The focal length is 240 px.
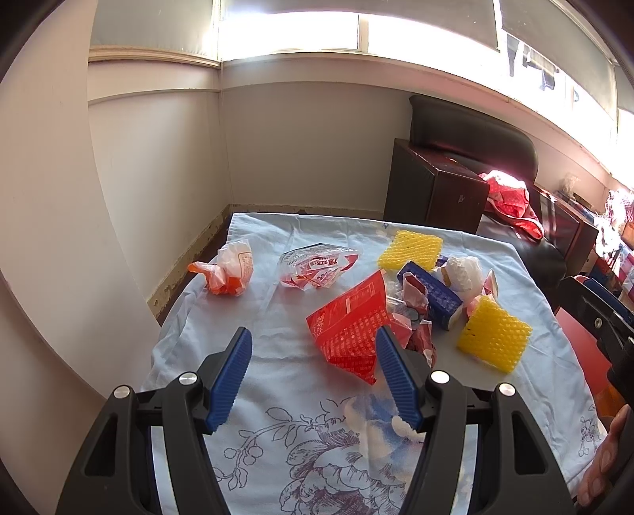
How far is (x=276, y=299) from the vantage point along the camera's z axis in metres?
0.267

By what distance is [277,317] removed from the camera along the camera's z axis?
9.69 inches

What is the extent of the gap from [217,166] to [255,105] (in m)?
0.396

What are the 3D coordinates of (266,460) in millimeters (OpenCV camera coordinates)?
(-35, 137, 132)

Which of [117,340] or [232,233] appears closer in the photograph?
[232,233]

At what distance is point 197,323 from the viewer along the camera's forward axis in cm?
21.7

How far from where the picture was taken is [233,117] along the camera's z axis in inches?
42.65

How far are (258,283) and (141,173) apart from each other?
0.739 meters

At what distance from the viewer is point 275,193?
1387 millimetres

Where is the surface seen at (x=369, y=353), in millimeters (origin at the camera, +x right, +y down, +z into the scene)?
(38, 59, 160)

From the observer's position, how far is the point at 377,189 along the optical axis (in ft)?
4.326

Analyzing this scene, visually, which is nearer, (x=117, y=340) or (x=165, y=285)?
(x=117, y=340)

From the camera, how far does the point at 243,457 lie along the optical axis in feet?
0.432

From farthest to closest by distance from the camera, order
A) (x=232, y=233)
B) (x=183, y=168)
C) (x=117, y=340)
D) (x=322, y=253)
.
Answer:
(x=183, y=168) > (x=117, y=340) > (x=232, y=233) > (x=322, y=253)

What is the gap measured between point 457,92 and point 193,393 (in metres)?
1.448

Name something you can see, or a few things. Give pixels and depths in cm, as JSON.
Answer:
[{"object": "red foil wrapper", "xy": [348, 333], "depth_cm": 17.4}, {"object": "crumpled orange-and-white bag", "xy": [230, 269], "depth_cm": 24.8}, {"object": "blue cloth-covered table", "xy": [277, 396], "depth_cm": 17.6}]

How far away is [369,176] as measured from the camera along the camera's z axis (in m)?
1.272

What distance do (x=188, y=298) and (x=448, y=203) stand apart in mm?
654
